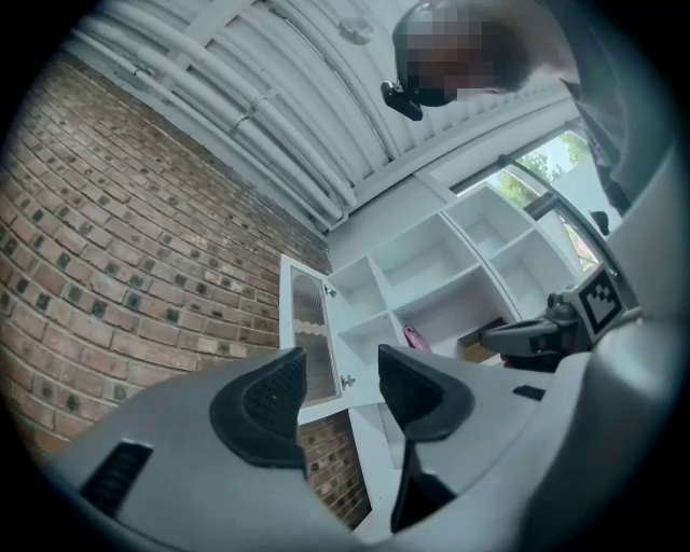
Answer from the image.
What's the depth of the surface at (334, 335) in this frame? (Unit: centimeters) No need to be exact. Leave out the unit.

70

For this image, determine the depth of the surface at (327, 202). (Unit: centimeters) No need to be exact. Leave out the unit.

115

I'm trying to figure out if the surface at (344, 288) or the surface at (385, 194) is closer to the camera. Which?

surface at (344, 288)

